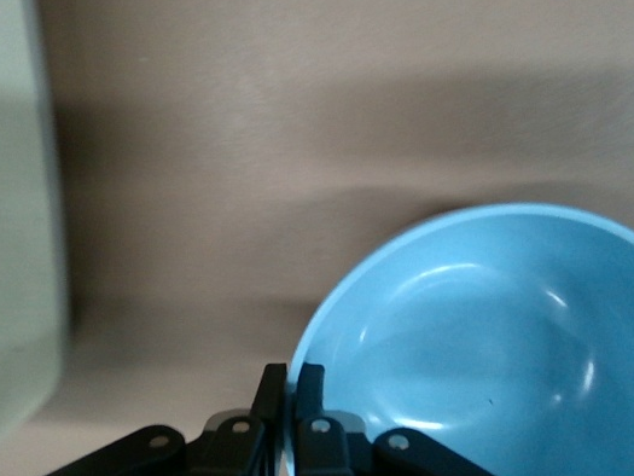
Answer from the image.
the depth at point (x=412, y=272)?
0.177 m.

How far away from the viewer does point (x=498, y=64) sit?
0.164 m.

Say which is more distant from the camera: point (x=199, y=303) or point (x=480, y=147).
Point (x=199, y=303).

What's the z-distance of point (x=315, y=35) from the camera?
0.167 m.

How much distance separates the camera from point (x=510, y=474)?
0.180 m.

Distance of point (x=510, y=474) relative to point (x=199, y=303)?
0.141 m.

